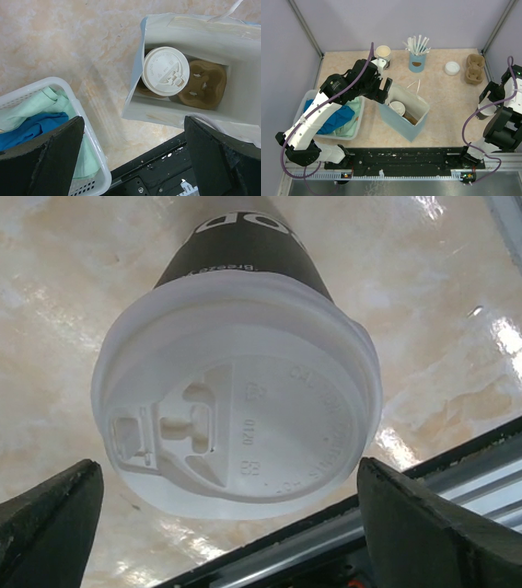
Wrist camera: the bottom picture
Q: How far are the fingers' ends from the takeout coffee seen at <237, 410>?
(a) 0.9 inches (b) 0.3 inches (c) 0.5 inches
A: a
